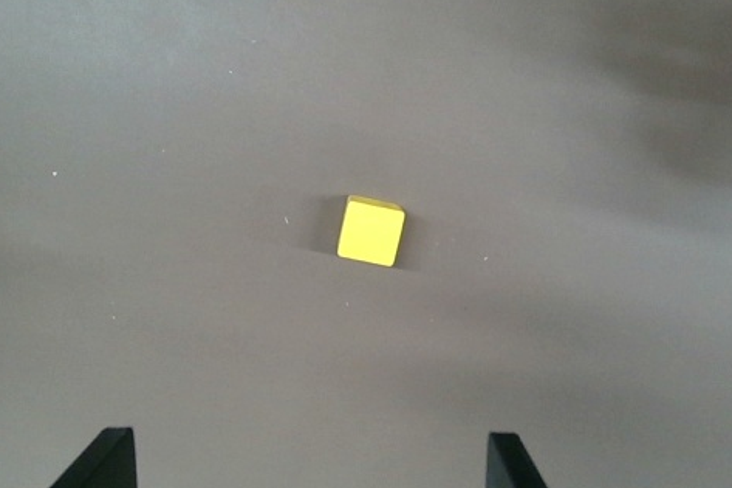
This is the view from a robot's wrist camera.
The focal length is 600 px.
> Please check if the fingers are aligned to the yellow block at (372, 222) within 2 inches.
yes
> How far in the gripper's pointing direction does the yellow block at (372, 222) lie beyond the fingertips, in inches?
14.1
